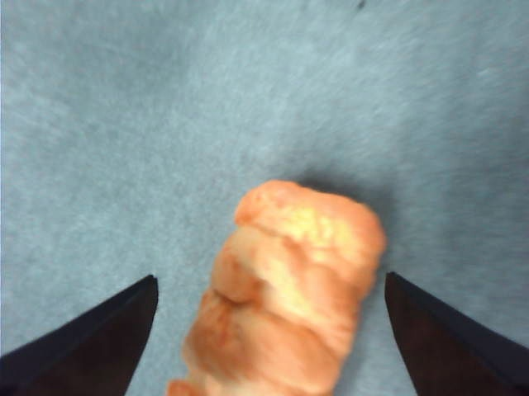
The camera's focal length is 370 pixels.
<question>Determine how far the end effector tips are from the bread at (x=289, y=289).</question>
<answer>roughly 0.007 metres</answer>
